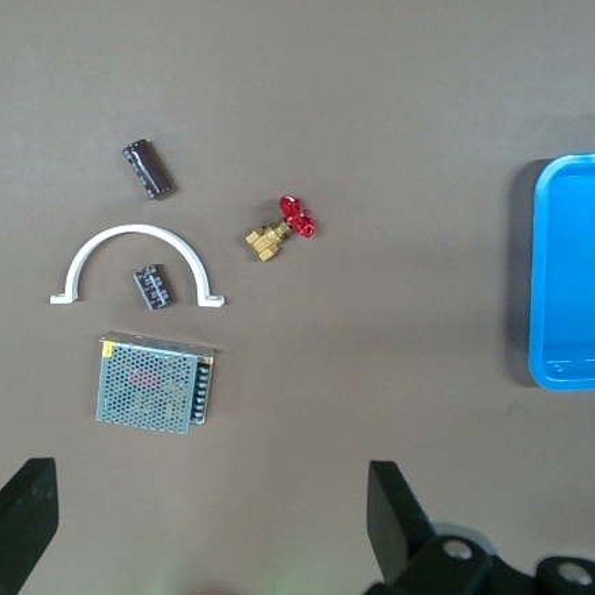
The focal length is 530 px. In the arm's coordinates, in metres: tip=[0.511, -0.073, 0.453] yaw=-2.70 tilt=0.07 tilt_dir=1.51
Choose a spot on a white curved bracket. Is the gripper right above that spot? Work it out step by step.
White curved bracket: pixel (203, 290)
Spot straight below the gripper: (250, 284)
Offset right in the image: about -0.053 m
Offset up in the image: about -0.004 m
Image right, in the arm's axes = (cos(yaw), sin(yaw)) = (cos(-2.70), sin(-2.70)) = (-0.904, -0.427)
Image up, in the arm's axes = (-sin(yaw), cos(yaw)) = (0.427, -0.904)
Move = offset right * image right + offset up * image up = -0.053 * (-0.904, -0.427) + (-0.004) * (0.427, -0.904) = (0.046, 0.026) m
Target = tip + move = (0.511, -0.073) + (0.046, 0.026) = (0.557, -0.047) m
Length of the move = sqrt(0.046^2 + 0.026^2) = 0.053 m
Lined up (within 0.02 m)? 0.053 >= 0.02, so no
